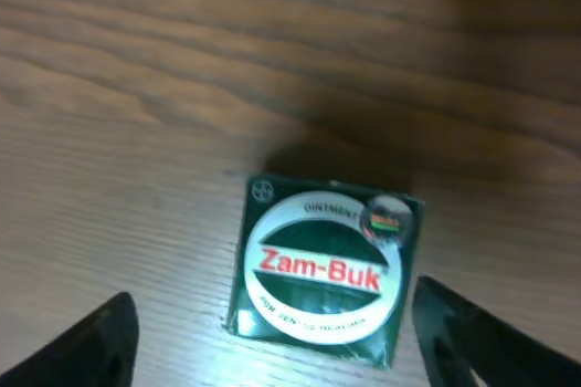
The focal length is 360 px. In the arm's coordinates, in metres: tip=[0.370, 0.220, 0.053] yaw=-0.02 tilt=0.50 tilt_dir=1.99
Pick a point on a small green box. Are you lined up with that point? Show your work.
Small green box: pixel (328, 237)
Going straight down, the gripper lands at: (285, 285)
Gap right in the image ≈ 0.016 m
Gap up in the image ≈ 0.017 m
Image right, in the arm's axes = (cos(yaw), sin(yaw)) = (cos(-0.02), sin(-0.02)) = (1.000, -0.020)
Image up, in the arm's axes = (-sin(yaw), cos(yaw)) = (0.020, 1.000)
Move = gap right × image right + gap up × image up = 0.016 × (1.000, -0.020) + 0.017 × (0.020, 1.000) = (0.016, 0.017) m
Goal = tip + move = (0.370, 0.220) + (0.016, 0.017) = (0.386, 0.237) m
Length of the move = √(0.016² + 0.017²) = 0.023 m
Lined up (within 0.02 m)? 0.023 ≥ 0.02, so no
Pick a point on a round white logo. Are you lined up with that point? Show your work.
Round white logo: pixel (344, 327)
Going straight down, the gripper lands at: (285, 285)
Gap right in the image ≈ 0.021 m
Gap up in the image ≈ -0.015 m
Image right, in the arm's axes = (cos(yaw), sin(yaw)) = (cos(-0.02), sin(-0.02)) = (1.000, -0.020)
Image up, in the arm's axes = (-sin(yaw), cos(yaw)) = (0.020, 1.000)
Move = gap right × image right + gap up × image up = 0.021 × (1.000, -0.020) + (-0.015) × (0.020, 1.000) = (0.021, -0.015) m
Goal = tip + move = (0.370, 0.220) + (0.021, -0.015) = (0.391, 0.205) m
Length of the move = √(0.021² + (-0.015)²) = 0.026 m
Lined up (within 0.02 m)? 0.026 ≥ 0.02, so no
